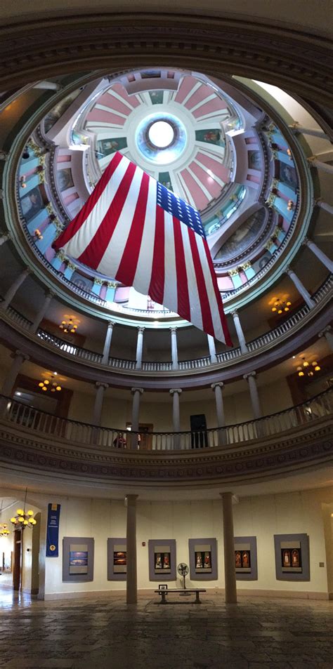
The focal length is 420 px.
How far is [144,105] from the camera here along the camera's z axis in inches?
949

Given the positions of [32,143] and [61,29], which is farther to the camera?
[32,143]

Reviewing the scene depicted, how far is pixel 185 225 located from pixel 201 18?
872 cm

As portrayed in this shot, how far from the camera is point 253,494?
17719 mm

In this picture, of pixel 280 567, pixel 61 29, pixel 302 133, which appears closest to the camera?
pixel 61 29

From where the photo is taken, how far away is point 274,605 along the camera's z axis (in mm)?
13422

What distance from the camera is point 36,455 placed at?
14.0 metres

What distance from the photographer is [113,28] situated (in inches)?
160

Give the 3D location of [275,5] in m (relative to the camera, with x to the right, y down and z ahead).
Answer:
(0.89, -2.67, 3.43)

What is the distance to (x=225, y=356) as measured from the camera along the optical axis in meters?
19.8

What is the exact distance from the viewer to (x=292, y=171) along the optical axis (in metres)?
16.9

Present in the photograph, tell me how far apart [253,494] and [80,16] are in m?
17.5

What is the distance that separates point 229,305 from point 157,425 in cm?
710

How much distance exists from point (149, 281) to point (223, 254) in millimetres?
13793

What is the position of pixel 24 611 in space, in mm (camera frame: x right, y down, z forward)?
(-4210, 8191, 12500)

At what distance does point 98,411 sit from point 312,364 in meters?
9.33

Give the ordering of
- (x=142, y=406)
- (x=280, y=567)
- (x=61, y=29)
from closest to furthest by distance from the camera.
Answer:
(x=61, y=29) → (x=280, y=567) → (x=142, y=406)

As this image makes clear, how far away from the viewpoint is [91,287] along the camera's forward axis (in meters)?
22.5

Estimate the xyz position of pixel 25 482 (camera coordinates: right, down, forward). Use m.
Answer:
(-4.87, 5.13, 14.61)

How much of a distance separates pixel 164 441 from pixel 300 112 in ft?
49.1

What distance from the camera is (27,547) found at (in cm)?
1889

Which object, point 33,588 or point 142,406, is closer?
point 33,588
